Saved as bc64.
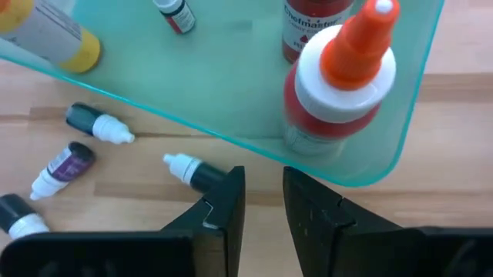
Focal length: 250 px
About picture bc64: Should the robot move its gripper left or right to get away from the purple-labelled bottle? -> right
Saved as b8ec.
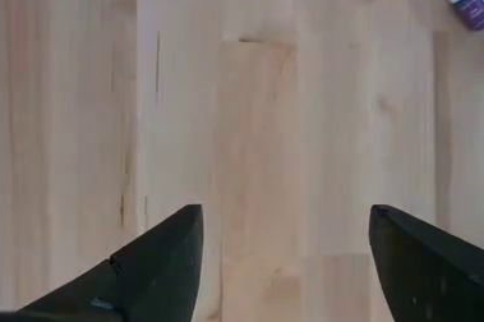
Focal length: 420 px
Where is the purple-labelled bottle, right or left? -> right
